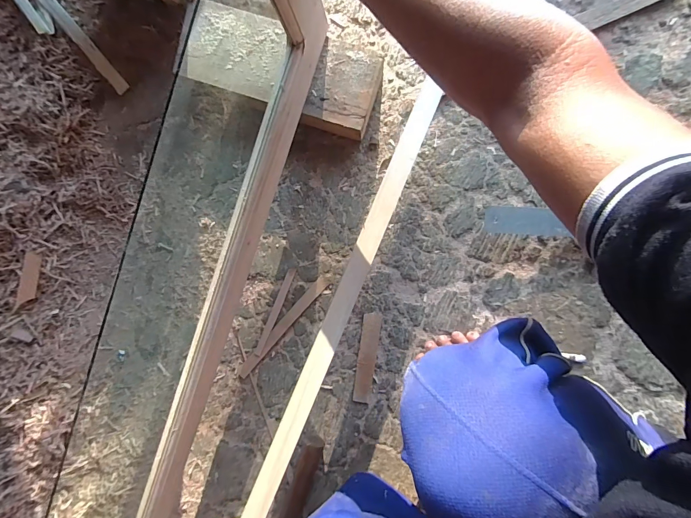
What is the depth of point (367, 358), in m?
0.601
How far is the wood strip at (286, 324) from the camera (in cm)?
62.1
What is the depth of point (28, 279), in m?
0.605
